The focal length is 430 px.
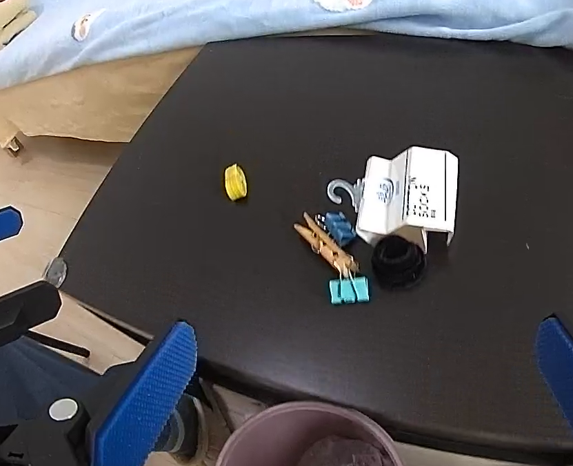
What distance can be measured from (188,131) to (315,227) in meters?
0.22

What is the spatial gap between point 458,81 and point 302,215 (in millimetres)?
206

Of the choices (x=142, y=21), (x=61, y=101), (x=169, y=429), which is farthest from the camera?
(x=61, y=101)

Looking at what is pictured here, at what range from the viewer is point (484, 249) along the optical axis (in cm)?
27.3

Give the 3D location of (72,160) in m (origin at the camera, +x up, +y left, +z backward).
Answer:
(0.216, 0.700, -1.236)

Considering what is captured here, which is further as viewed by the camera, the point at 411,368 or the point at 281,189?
the point at 281,189

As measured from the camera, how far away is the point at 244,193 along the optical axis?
0.37 meters

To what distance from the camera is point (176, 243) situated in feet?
1.21

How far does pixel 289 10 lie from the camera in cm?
49.3

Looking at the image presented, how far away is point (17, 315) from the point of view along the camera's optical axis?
149 millimetres

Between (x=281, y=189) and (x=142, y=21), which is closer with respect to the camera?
(x=281, y=189)

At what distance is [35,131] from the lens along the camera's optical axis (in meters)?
1.11

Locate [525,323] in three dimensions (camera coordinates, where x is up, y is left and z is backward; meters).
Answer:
(-0.061, -0.149, -0.235)

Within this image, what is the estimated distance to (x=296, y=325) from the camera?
291 mm

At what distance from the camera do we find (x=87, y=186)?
1128 mm

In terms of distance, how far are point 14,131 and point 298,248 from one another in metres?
1.35

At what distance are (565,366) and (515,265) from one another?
0.648 feet

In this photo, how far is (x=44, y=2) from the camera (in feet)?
3.58

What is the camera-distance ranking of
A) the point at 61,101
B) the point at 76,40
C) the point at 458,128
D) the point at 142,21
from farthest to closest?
1. the point at 61,101
2. the point at 76,40
3. the point at 142,21
4. the point at 458,128

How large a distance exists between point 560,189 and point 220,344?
28.3 centimetres

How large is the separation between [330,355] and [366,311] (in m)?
0.04

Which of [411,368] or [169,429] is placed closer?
[411,368]

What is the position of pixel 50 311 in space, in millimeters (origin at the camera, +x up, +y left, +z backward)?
(-36, 106, -166)
